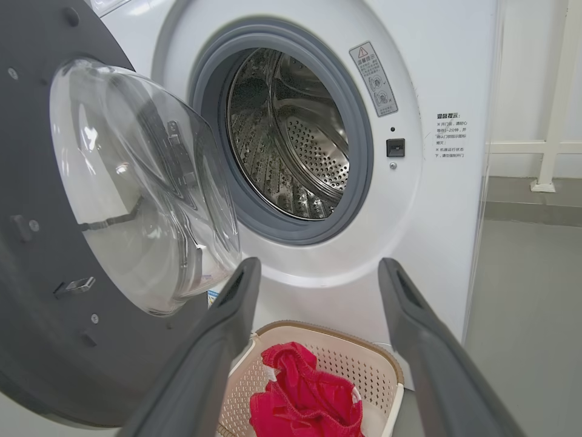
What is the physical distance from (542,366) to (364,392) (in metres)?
0.375

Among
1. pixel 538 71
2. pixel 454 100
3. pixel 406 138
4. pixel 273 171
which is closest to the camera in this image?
pixel 454 100

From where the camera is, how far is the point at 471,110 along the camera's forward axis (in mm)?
300

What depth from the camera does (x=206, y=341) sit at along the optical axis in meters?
0.075

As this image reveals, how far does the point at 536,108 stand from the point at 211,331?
4.655ft

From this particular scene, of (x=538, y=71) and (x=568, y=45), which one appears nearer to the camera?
(x=568, y=45)

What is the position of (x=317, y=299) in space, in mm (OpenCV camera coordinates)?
(50, 154, 550)

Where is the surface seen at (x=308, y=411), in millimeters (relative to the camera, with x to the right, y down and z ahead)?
(26, 297, 433)

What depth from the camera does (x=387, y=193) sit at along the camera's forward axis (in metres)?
0.410

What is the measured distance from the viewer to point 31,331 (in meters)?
0.187

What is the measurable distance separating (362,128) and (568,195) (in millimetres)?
1087

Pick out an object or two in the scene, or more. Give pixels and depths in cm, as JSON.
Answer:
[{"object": "white railing", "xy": [559, 145], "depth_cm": 97.9}, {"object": "steel drum", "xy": [292, 139], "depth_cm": 90.4}, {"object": "cream basket", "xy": [389, 377], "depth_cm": 47.1}, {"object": "white washing machine", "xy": [444, 230], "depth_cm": 36.6}]

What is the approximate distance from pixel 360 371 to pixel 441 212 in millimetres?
345

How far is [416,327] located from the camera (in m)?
0.073

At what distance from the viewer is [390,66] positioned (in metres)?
0.341

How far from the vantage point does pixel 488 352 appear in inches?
23.48

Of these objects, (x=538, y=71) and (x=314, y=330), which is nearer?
(x=314, y=330)

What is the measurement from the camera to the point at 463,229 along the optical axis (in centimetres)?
35.3
